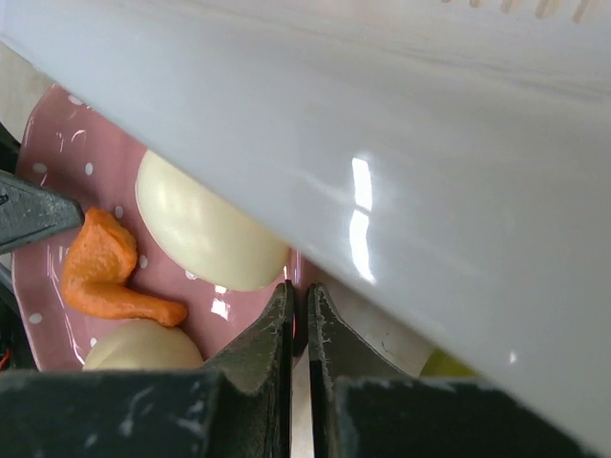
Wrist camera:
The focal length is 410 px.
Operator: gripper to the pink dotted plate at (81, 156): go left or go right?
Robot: Should be left.
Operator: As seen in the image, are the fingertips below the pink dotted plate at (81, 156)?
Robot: Yes.
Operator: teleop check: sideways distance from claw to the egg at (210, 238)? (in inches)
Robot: From here, 1.1 inches to the left.
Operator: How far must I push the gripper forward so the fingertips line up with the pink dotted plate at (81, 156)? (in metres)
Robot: It's 0.085 metres.
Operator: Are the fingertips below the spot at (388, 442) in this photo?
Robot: No.
